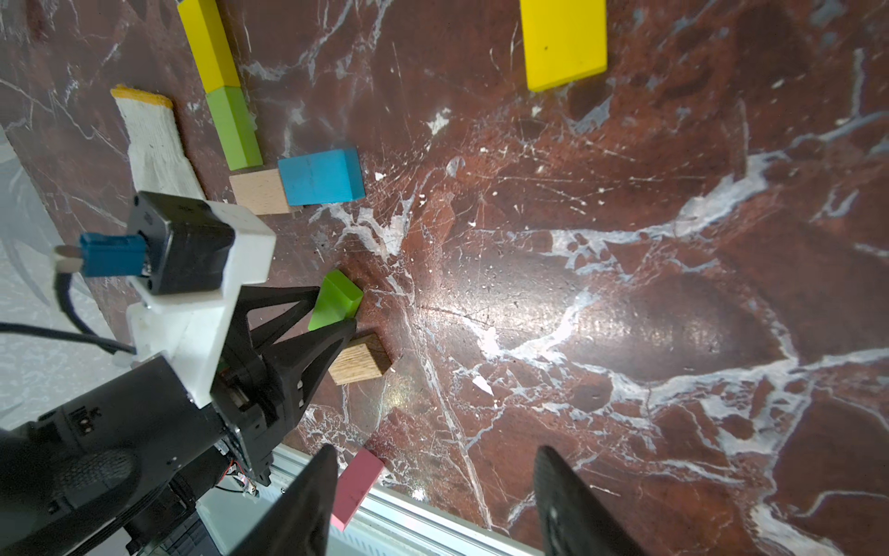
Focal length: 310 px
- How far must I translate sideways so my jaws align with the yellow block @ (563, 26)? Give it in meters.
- Estimate: 0.049m to the right.
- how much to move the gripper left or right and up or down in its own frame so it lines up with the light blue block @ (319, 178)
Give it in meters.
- The gripper should go 0.077m to the left and 0.052m up.
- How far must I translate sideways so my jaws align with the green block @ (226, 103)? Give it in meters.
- Estimate: 0.148m to the left.
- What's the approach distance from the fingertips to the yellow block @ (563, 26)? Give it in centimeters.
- About 8.8cm.
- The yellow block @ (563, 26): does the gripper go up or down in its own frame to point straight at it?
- To aim directly at the yellow block @ (563, 26), the end effector must shift, in its own frame, up.
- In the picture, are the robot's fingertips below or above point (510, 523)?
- In the picture, the robot's fingertips are above point (510, 523).
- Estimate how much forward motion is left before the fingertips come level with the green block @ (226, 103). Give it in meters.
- That'd be 0.184m.
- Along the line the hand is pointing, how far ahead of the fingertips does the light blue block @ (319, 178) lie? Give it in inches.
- It's 5.8in.
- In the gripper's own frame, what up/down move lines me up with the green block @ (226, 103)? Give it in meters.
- The TCP, moving up or down in the gripper frame to center on the green block @ (226, 103), needs to go 0.093m up.
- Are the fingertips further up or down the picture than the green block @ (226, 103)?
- In the picture, the fingertips appear further down.
